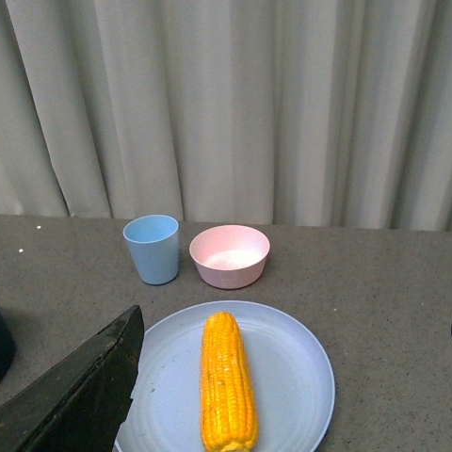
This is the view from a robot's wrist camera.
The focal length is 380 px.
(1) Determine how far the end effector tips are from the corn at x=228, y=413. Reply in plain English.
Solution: Measured from the fingertips, the corn at x=228, y=413 is 267 millimeters away.
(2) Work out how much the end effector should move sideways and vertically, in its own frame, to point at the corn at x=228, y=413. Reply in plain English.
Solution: The alignment correction needed for the corn at x=228, y=413 in the gripper's own frame is 35 millimeters left and 232 millimeters down.
